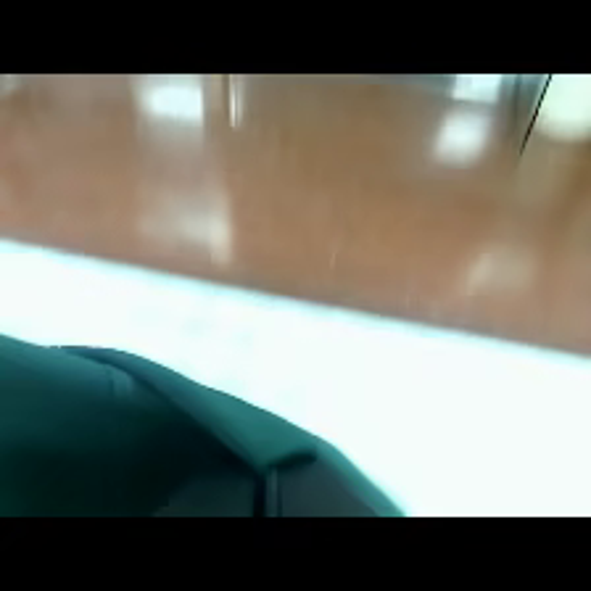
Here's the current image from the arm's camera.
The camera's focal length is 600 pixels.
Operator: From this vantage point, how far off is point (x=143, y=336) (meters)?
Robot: 0.791
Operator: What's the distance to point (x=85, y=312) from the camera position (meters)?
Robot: 0.814
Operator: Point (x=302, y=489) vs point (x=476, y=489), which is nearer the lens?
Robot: point (x=302, y=489)
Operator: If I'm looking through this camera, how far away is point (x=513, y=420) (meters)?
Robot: 0.710
